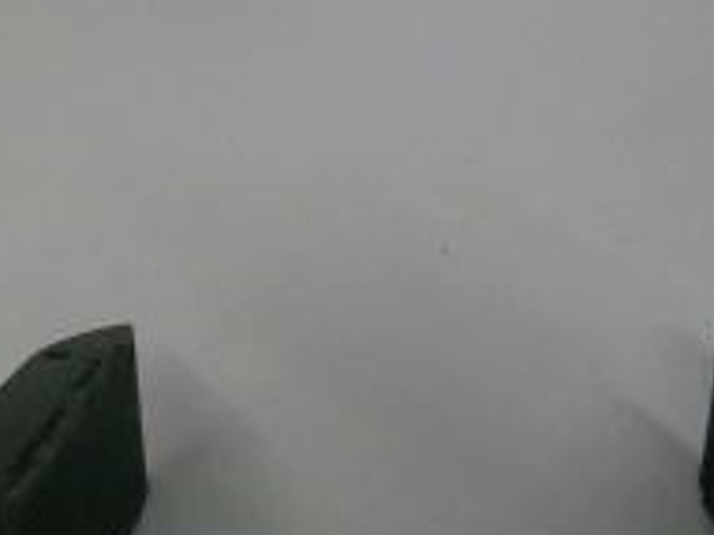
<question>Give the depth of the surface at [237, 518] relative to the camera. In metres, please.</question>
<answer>0.097 metres</answer>
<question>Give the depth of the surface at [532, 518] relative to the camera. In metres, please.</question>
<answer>0.097 metres</answer>
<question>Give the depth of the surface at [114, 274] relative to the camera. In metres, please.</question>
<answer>0.116 metres</answer>
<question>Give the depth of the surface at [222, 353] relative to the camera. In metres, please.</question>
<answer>0.109 metres</answer>
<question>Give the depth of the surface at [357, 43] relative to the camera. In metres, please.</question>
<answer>0.143 metres</answer>
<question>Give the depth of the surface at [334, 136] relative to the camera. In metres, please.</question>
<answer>0.131 metres</answer>
